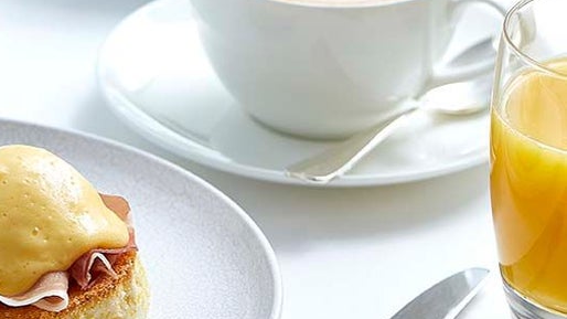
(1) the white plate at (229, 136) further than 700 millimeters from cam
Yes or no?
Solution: yes
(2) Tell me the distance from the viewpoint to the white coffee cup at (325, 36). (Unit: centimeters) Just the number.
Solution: 95.0
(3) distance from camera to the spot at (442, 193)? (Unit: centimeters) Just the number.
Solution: 96.0
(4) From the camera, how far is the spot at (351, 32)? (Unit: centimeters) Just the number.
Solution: 94.9
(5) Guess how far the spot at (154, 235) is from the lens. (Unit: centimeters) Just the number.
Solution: 88.3
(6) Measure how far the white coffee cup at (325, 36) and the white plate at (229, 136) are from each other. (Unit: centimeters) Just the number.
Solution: 6.1
